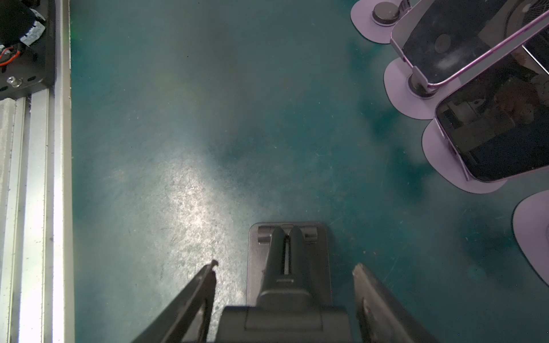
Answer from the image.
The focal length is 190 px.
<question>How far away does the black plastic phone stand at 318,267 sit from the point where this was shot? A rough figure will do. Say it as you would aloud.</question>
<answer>Sixteen centimetres.</answer>
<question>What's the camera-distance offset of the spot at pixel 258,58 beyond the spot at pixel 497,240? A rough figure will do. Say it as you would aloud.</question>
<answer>Eight centimetres.</answer>
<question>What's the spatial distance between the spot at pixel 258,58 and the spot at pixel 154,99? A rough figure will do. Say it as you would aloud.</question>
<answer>Fourteen centimetres.</answer>
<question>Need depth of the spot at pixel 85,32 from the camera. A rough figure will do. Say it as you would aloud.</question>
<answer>Twenty-eight centimetres.</answer>
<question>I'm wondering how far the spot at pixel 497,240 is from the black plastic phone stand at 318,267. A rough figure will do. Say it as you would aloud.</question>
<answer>Sixteen centimetres.</answer>
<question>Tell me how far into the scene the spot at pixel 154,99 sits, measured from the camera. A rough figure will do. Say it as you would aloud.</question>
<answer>Twenty-four centimetres.</answer>
